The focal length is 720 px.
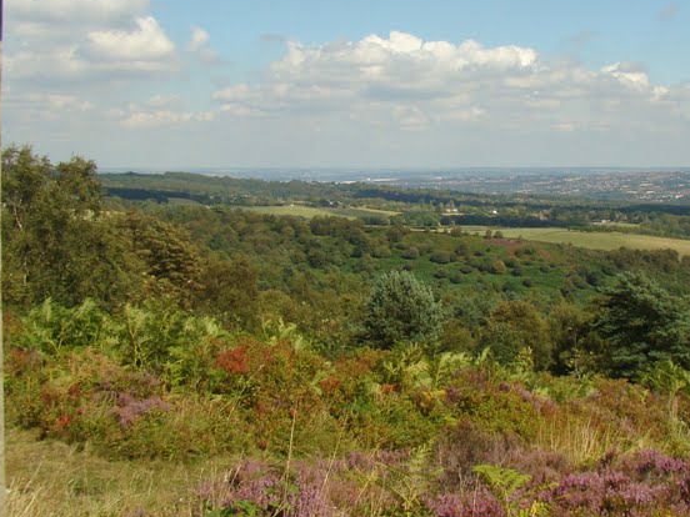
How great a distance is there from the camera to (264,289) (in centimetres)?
5945

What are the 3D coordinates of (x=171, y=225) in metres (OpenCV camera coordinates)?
(-10.97, -2.26, 48.79)

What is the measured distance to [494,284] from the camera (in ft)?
249

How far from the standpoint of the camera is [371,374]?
10526 millimetres

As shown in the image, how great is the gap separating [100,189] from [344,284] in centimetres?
3909

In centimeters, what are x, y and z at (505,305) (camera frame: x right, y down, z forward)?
(1143, 333, 5015)

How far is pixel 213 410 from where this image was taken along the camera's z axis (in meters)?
8.96

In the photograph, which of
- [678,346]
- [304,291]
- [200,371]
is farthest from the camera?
[304,291]

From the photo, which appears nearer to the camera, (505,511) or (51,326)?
(505,511)

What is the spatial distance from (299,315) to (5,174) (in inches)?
814

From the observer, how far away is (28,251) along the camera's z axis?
31.6m

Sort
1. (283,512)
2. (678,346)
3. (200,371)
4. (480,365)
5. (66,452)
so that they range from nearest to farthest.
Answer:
(283,512), (66,452), (200,371), (480,365), (678,346)

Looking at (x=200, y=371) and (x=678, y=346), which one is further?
(x=678, y=346)

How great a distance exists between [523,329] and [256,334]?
35423 millimetres

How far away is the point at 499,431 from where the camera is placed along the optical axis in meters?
8.55

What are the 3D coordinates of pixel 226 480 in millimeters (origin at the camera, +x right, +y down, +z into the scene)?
(-794, 1543, 5366)

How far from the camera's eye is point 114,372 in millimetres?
9584

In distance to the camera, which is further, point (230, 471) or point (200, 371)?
point (200, 371)

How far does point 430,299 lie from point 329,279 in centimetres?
4503

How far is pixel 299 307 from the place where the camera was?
165 ft

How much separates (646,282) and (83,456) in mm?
21578

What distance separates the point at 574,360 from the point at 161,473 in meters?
23.6

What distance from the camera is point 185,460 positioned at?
25.6 feet
